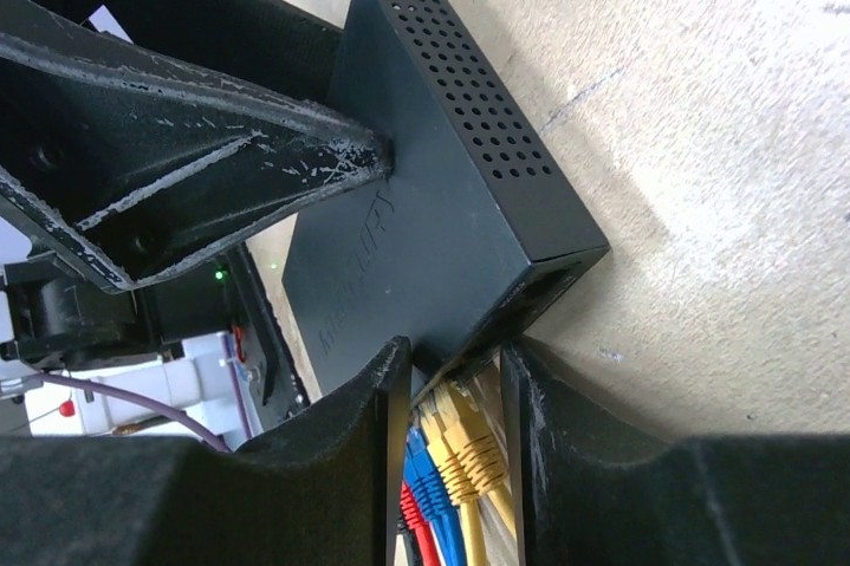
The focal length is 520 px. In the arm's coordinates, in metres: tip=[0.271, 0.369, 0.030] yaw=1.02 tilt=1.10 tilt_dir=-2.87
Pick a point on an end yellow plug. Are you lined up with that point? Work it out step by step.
End yellow plug: pixel (471, 443)
Where the gripper would land if it went straight down: (454, 381)
Offset right in the picture ≈ 0.005 m
Offset up in the picture ≈ -0.018 m
Picture right, in the arm's axes = (cos(yaw), sin(yaw)) = (cos(1.02), sin(1.02)) = (0.523, 0.852)
Picture up, in the arm's axes = (-sin(yaw), cos(yaw)) = (-0.852, 0.523)
Move = offset right * picture right + offset up * picture up = 0.005 * (0.523, 0.852) + (-0.018) * (-0.852, 0.523) = (0.018, -0.005) m
Goal = tip + move = (0.271, 0.369) + (0.018, -0.005) = (0.289, 0.364) m
Length of the move = sqrt(0.018^2 + (-0.005)^2) = 0.019 m
Lined up (within 0.02 m)? 0.019 < 0.02, so yes
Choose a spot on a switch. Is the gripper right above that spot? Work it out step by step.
Switch: pixel (423, 235)
Where the gripper would land if it went straight down: (454, 381)
Offset right in the picture ≈ 0.001 m
Offset up in the picture ≈ 0.042 m
Picture right, in the arm's axes = (cos(yaw), sin(yaw)) = (cos(1.02), sin(1.02)) = (0.523, 0.852)
Picture up, in the arm's axes = (-sin(yaw), cos(yaw)) = (-0.852, 0.523)
Move = offset right * picture right + offset up * picture up = 0.001 * (0.523, 0.852) + 0.042 * (-0.852, 0.523) = (-0.035, 0.023) m
Goal = tip + move = (0.271, 0.369) + (-0.035, 0.023) = (0.236, 0.392) m
Length of the move = sqrt((-0.035)^2 + 0.023^2) = 0.042 m
Lined up (within 0.02 m)? 0.042 >= 0.02, so no
